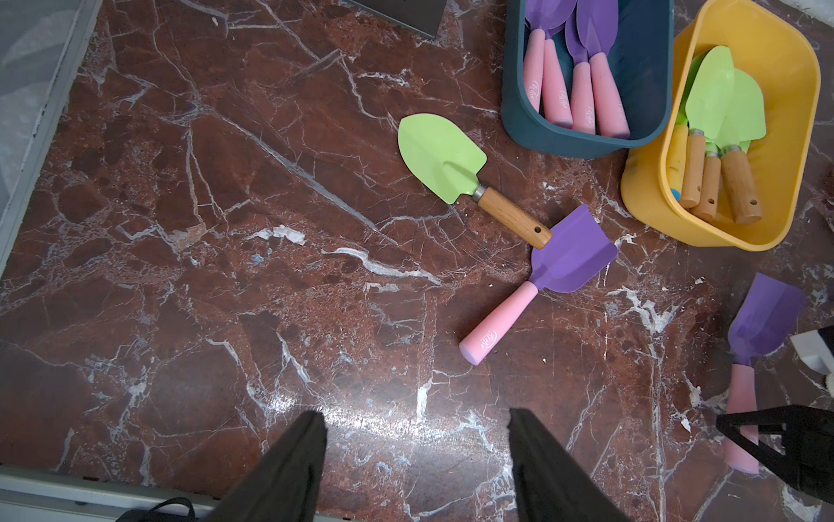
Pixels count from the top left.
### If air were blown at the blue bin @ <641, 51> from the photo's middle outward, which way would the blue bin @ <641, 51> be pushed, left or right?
right

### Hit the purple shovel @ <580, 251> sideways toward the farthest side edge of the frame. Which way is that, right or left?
left

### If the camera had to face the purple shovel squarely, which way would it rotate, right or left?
right

